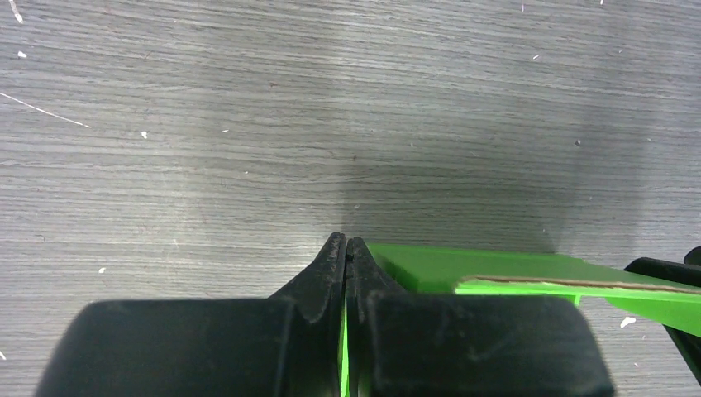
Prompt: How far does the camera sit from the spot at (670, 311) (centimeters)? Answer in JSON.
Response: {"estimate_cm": 15.0}

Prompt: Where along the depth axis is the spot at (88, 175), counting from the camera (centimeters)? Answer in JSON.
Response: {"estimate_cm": 16.6}

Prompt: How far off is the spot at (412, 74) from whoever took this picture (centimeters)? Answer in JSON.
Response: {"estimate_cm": 17.5}

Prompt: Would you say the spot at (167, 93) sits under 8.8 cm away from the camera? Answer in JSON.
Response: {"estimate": false}

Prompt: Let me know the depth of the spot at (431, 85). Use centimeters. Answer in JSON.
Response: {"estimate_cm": 17.8}

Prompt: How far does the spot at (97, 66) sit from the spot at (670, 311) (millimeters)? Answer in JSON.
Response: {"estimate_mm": 269}

